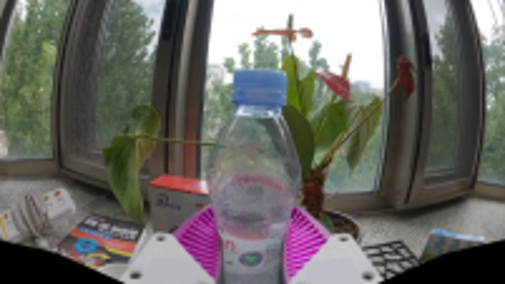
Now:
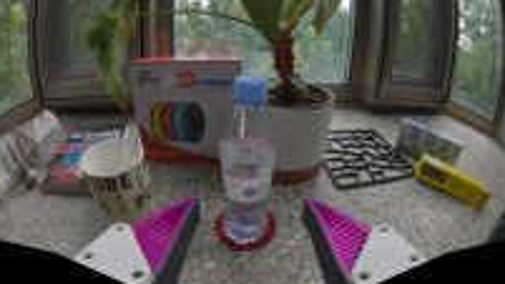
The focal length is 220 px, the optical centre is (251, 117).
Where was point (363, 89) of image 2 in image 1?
[393, 195]
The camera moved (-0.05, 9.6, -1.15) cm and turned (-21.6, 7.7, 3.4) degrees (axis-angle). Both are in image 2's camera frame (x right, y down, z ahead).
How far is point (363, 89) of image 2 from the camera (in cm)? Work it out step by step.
Same point in image 1: (393, 195)
Lens distortion: too large to triangulate
Depth by eye ≈ 75.4 cm
